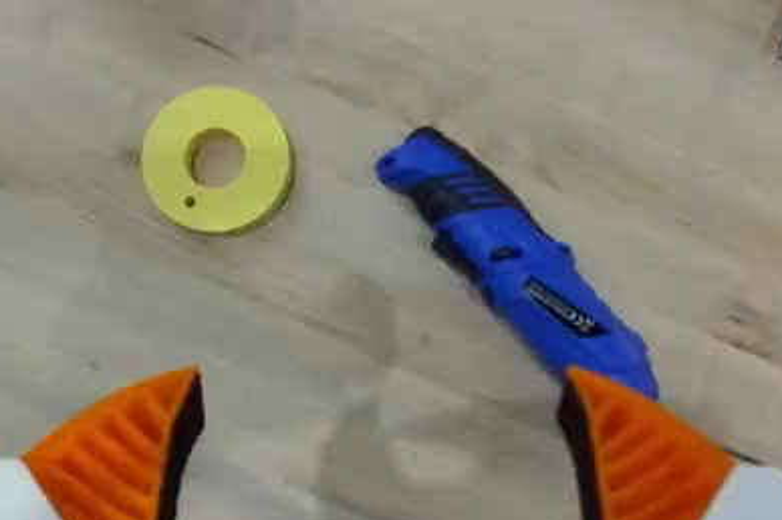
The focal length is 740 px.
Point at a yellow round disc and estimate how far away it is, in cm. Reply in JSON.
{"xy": [216, 158], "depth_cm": 45.3}
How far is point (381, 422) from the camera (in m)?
0.442
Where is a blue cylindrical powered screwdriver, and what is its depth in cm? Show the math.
Location: (514, 265)
Opposite edges: (488, 305), (557, 241)
Size in the image = √((557 - 488)² + (305 - 241)²) = 94 px
Real size ≈ 5.3 cm
Distance = focal length · real size / size in the image = 740 · 5.3 / 94 = 41.7 cm
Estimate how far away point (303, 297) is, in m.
0.449
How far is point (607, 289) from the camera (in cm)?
44.3
